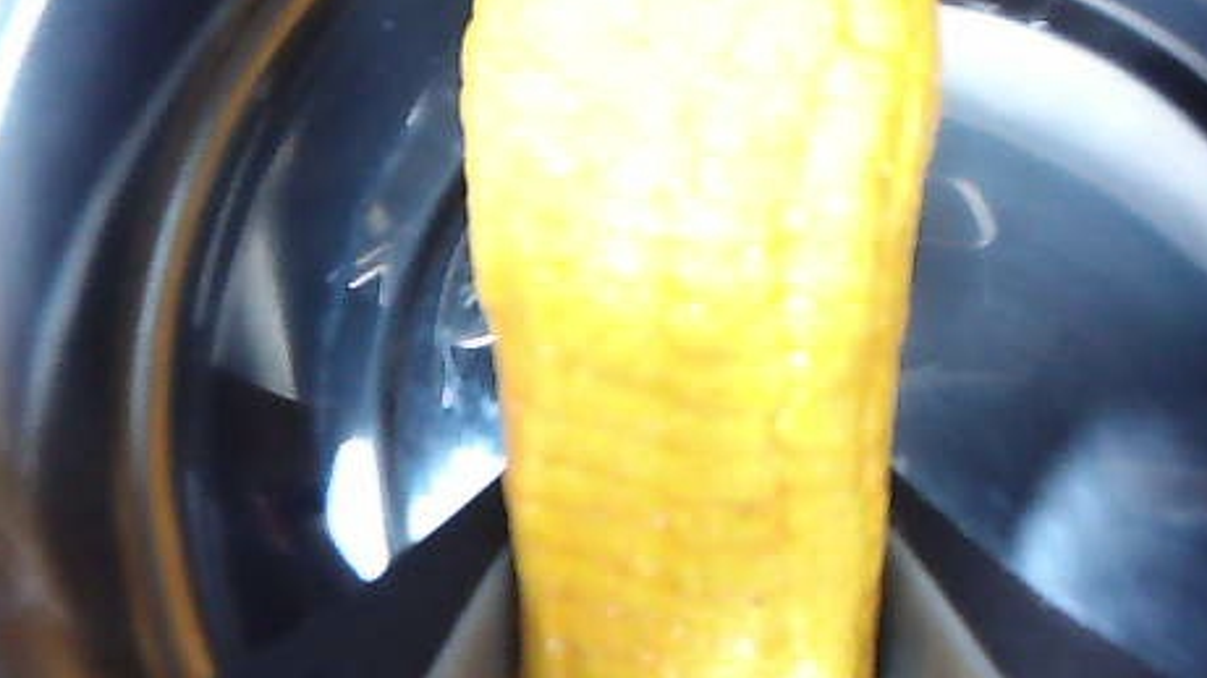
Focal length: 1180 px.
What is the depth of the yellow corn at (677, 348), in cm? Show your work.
Real size ≈ 3.4 cm
Edge pixels: (496, 348), (901, 348)
Size in pixels = 901 - 496 = 405 px
Depth = focal length * real size / size in pixels = 1180 * 3.4 / 405 = 9.9 cm
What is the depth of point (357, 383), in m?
0.176
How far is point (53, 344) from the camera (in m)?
0.139
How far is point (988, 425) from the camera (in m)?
0.183
